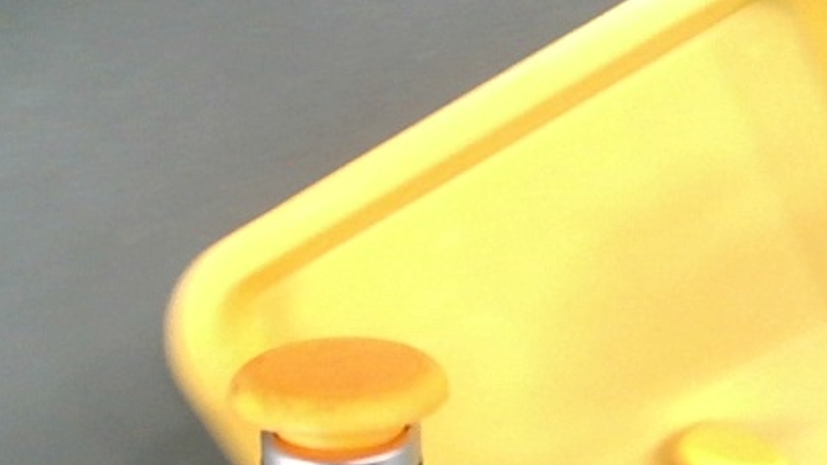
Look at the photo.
1. How distant is the orange-yellow cap located at <330, 394> from the yellow tray located at <718, 208> (inches)? A rough figure will do. Write numbers in words.
Eight inches
2. The orange-yellow cap located at <330, 394> is how far from the camera (inches)? A rough figure will do. Write numbers in words.
Five inches
3. Let me know whether the orange-yellow cap located at <330, 394> exceeds 0.7 inches in width. (yes/no)
Yes
4. Checking: how far is the yellow tray located at <718, 208> from my camera right now (inches)? A rough figure will do. Write numbers in words.
Eleven inches
